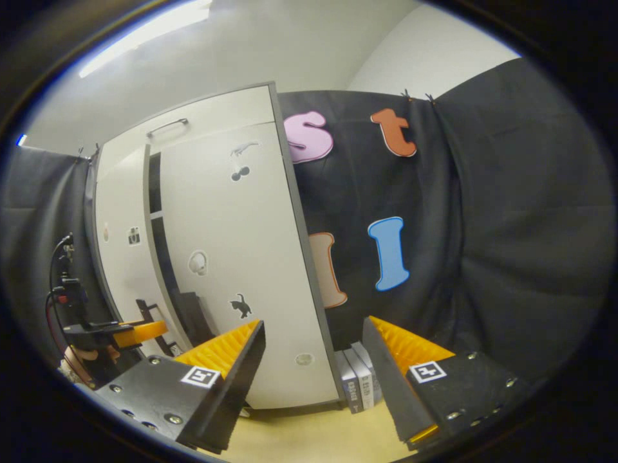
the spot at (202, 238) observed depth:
14.4 inches
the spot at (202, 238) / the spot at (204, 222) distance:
1.4 inches
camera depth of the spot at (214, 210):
14.5 inches
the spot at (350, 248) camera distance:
28.1 inches
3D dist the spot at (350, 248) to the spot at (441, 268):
16.8 inches
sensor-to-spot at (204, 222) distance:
14.4 inches
